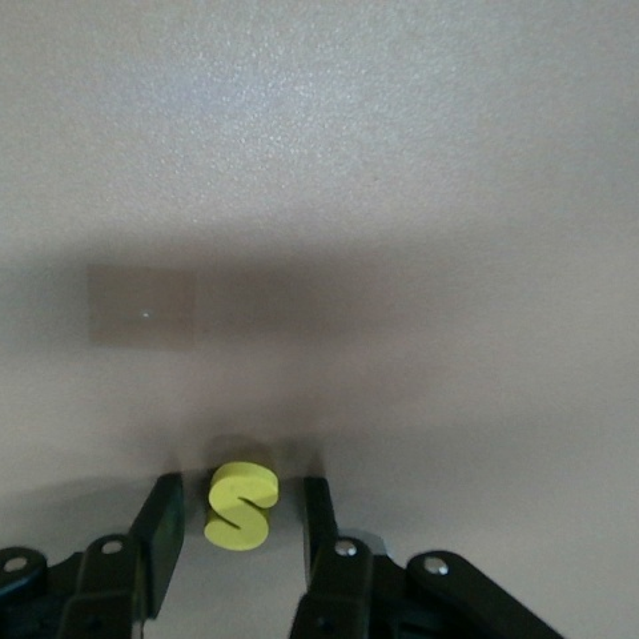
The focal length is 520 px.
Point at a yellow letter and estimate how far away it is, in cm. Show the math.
Pixel: (245, 489)
Edges: (235, 550), (248, 462)
Apparent size = sqrt((248 - 235)**2 + (550 - 462)**2) = 89 px
Actual size ~ 2.6 cm
Depth = focal length * actual size / apparent size = 520 * 2.6 / 89 = 15.2 cm
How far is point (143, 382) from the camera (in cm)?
14.7
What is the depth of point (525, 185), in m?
0.136
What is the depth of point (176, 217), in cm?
13.8
